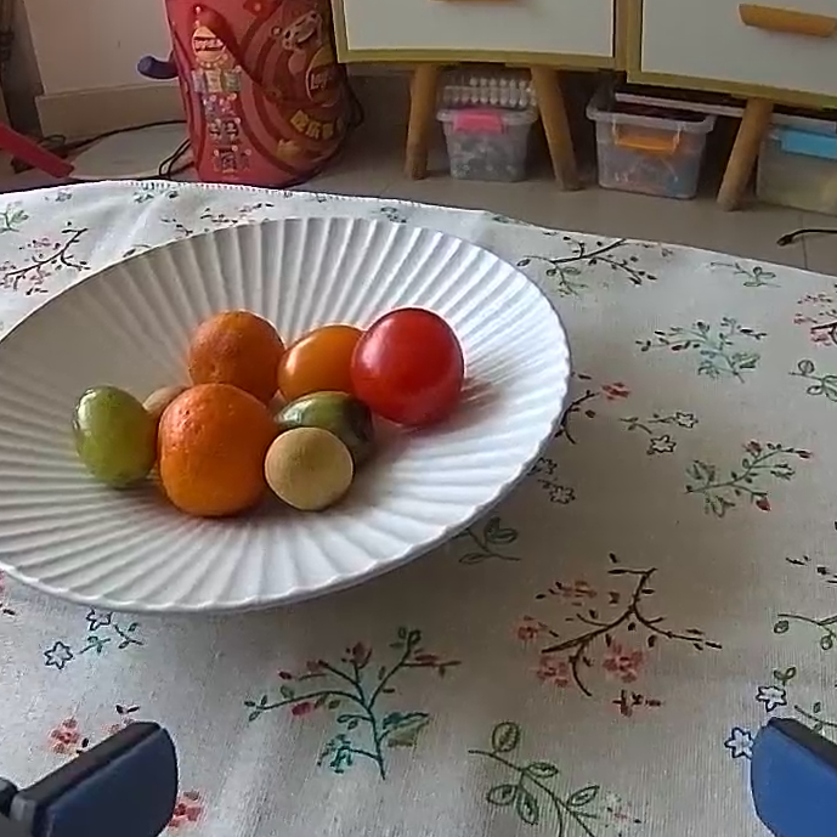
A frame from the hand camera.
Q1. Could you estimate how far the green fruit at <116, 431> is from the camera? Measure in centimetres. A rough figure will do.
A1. approx. 27 centimetres

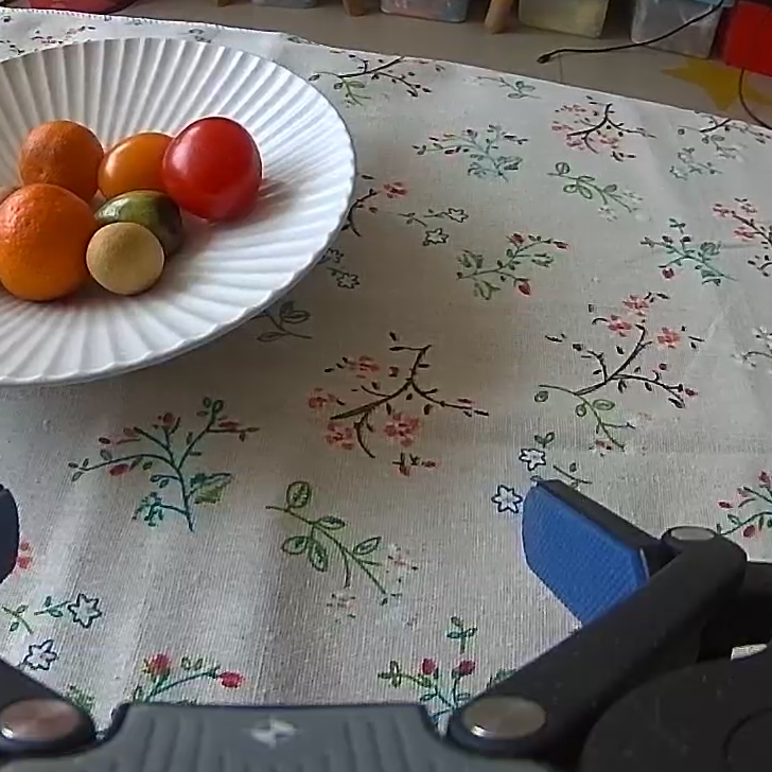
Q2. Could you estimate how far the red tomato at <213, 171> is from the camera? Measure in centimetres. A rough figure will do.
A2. approx. 28 centimetres

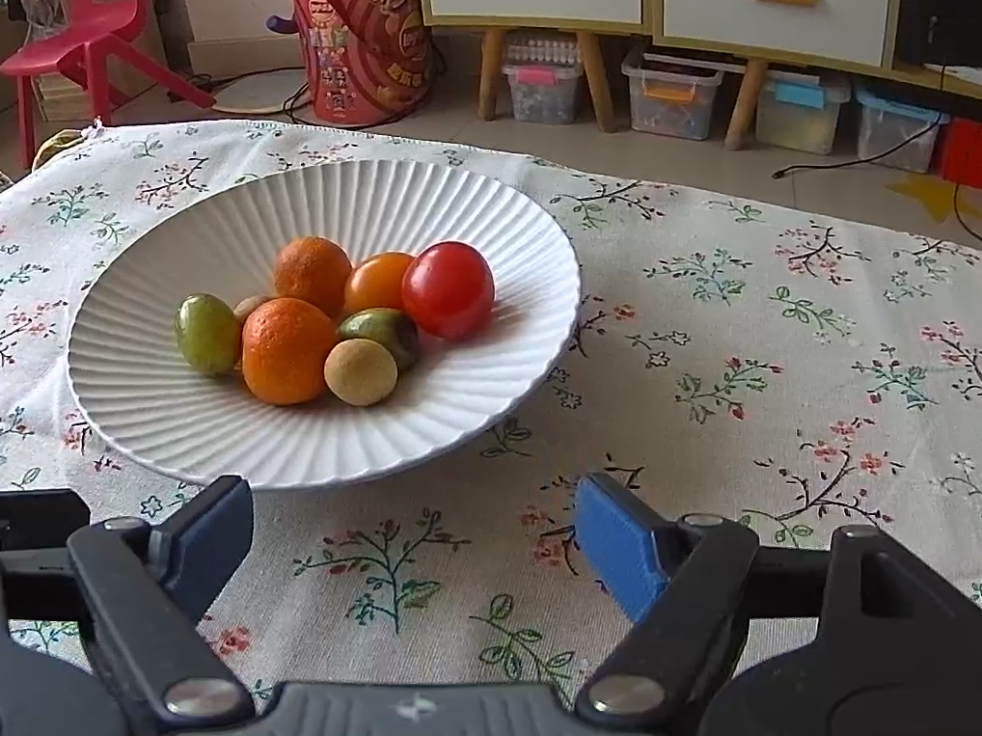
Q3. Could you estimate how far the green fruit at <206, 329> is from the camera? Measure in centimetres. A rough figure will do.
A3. approx. 28 centimetres

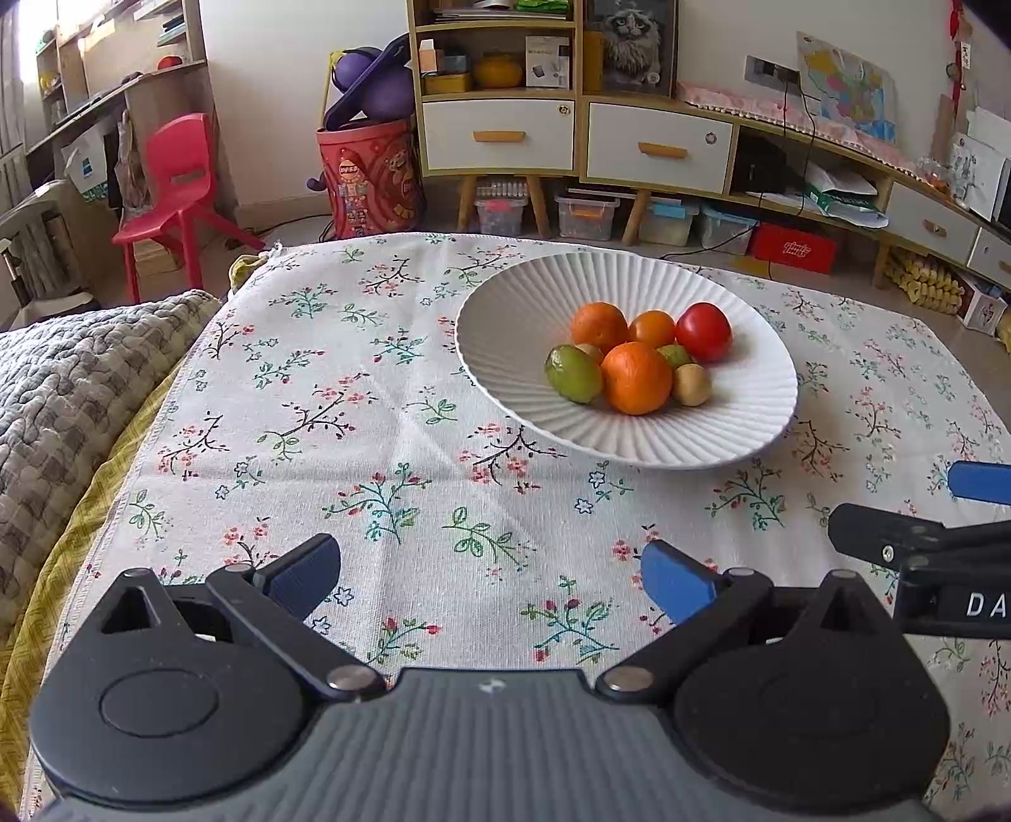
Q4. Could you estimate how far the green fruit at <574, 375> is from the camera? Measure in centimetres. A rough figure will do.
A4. approx. 25 centimetres

